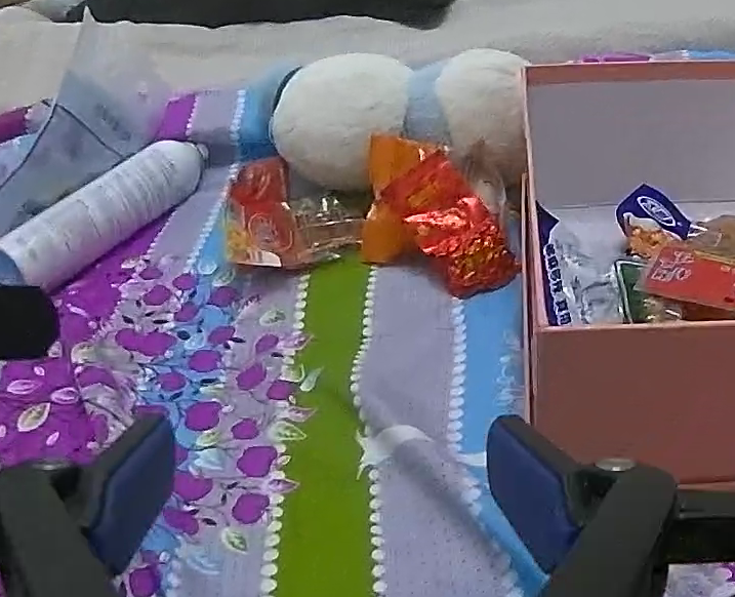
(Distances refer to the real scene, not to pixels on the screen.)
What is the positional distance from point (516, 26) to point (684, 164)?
12.52 inches

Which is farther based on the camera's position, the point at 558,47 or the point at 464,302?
the point at 558,47

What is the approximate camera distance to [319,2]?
2.943 feet

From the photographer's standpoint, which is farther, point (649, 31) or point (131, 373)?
point (649, 31)

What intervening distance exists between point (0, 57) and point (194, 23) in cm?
25.7

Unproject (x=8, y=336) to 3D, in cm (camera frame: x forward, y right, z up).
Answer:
(17.6, -8.9, -1.1)

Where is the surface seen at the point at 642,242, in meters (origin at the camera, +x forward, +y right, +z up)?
(0.486, 0.184, 0.035)

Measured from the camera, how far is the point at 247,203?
1.959ft

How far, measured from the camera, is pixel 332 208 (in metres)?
0.609

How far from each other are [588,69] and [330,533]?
0.366 meters

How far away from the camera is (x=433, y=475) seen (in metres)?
0.373

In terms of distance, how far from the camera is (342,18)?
0.896 metres

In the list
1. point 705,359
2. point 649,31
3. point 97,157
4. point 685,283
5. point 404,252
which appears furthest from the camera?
point 649,31

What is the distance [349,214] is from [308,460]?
0.815 feet

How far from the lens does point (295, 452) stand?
1.338 feet

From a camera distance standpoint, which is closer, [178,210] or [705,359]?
[705,359]

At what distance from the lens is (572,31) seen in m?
0.738

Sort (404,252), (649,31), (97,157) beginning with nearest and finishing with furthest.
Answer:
(404,252) < (97,157) < (649,31)

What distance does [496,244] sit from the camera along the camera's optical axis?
0.519 metres

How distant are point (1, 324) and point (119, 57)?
0.544 m

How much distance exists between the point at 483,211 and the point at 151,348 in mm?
249

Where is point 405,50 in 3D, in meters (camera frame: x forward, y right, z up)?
(0.765, 0.041, 0.257)

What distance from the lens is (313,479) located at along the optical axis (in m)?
0.392
